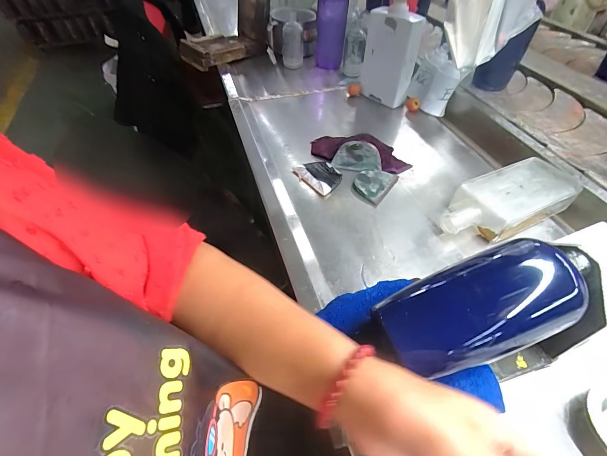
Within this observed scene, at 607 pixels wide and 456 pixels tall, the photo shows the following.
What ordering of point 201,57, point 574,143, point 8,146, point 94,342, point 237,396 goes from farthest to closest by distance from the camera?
point 201,57, point 574,143, point 237,396, point 8,146, point 94,342

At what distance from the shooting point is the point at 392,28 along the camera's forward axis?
633 millimetres

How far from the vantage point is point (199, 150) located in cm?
158.6

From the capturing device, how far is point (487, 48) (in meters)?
0.54

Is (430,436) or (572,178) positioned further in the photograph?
(572,178)

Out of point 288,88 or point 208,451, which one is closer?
point 208,451

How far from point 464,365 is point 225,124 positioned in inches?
52.26

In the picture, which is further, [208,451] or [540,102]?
[540,102]

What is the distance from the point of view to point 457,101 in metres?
0.71

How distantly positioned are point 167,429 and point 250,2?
1.01 m

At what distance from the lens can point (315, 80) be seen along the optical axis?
85.7 centimetres

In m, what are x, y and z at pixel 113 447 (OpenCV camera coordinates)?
(-0.096, 0.110, 0.162)

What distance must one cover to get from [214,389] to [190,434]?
42 mm

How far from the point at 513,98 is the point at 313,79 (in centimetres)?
47.5

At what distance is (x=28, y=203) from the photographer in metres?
0.18

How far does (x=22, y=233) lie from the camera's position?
0.595ft

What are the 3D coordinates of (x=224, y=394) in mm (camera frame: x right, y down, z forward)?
(-64, 133, 257)

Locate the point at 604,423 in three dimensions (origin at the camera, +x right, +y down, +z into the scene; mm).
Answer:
(284, 184, 302)

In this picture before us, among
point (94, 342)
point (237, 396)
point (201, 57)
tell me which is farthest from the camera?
point (201, 57)

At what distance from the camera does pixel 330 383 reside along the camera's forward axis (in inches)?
8.25

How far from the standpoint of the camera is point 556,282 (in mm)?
263

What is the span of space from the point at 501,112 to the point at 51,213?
75.3 centimetres

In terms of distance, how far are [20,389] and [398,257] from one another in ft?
1.31
